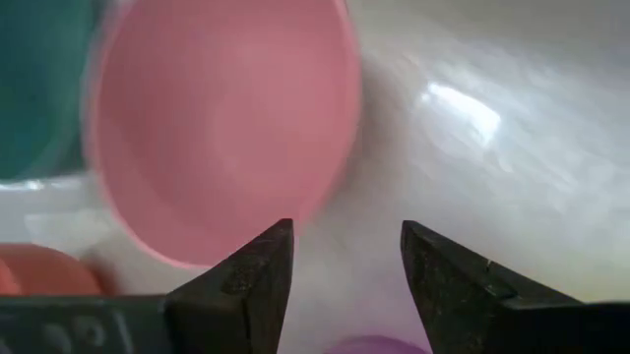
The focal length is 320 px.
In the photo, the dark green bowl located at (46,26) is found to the left of the gripper.
